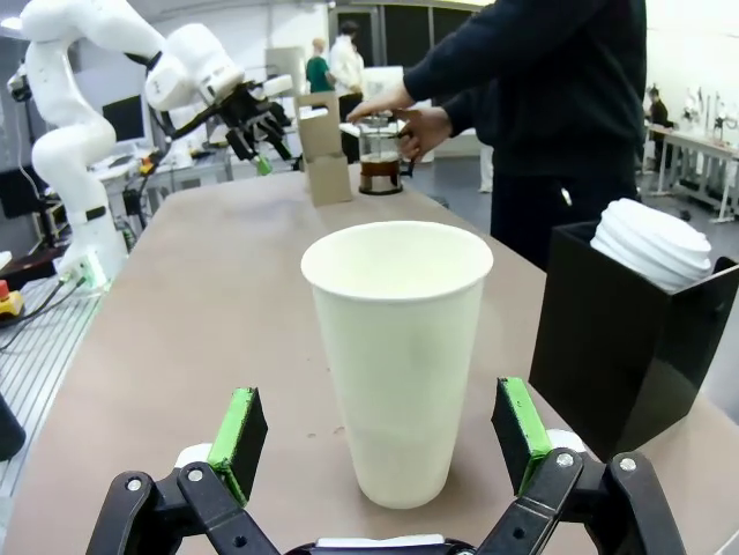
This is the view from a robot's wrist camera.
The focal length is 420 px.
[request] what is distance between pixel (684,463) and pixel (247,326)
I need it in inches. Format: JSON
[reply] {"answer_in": 17}
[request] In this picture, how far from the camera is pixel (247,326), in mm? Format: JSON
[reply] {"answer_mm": 451}
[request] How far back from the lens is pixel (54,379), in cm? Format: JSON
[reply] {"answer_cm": 59}
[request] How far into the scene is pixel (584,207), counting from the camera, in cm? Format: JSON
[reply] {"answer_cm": 61}
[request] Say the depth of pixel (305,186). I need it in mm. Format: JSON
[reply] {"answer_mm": 991}
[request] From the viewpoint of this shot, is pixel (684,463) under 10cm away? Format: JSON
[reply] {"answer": false}
